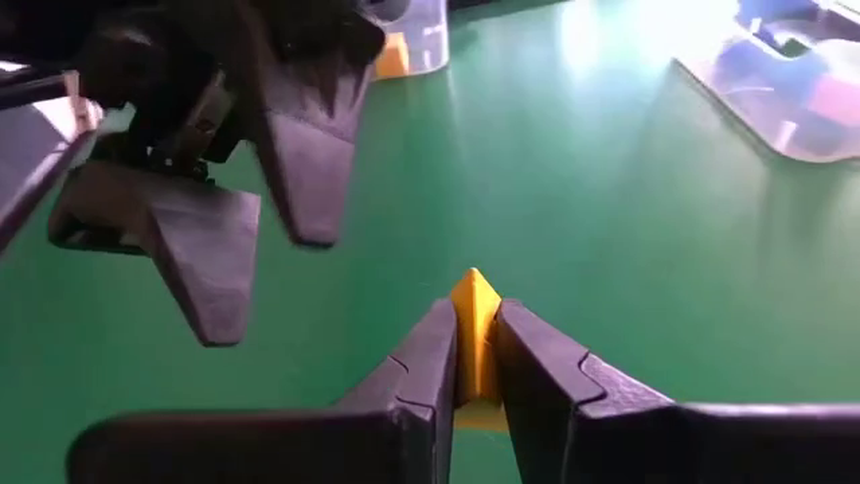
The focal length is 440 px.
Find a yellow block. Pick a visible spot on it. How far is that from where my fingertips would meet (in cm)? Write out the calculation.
Where the fingertips would meet: pixel (482, 319), depth ≈ 10.9 cm
Yellow block: pixel (395, 71), depth ≈ 45.4 cm
Forward = object depth − fingertip depth = 45.4 − 10.9 = 34.5 cm
Right of the fingertips ≈ -5.6 cm
Down from the fingertips ≈ -19.7 cm
Total distance = √(forward² + right² + down²) = √(34.5² + (-5.6)² + (-19.7)²) = 40.1 cm
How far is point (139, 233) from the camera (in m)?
0.147
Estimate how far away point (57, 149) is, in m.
0.471
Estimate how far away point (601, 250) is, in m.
0.271
